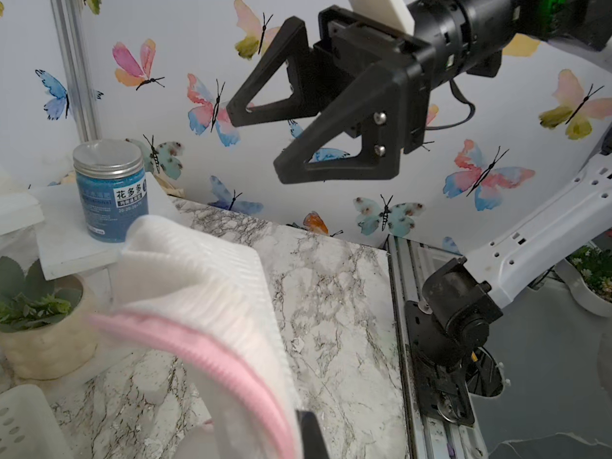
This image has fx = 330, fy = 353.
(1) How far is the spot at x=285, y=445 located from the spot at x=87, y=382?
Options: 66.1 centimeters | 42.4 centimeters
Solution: 42.4 centimeters
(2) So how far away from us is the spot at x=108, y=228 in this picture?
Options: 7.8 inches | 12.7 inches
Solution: 12.7 inches
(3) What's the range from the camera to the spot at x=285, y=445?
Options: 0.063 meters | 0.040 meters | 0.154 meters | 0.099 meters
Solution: 0.063 meters
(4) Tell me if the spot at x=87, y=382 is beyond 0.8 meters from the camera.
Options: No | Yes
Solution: No
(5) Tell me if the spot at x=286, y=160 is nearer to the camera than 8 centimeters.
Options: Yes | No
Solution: No
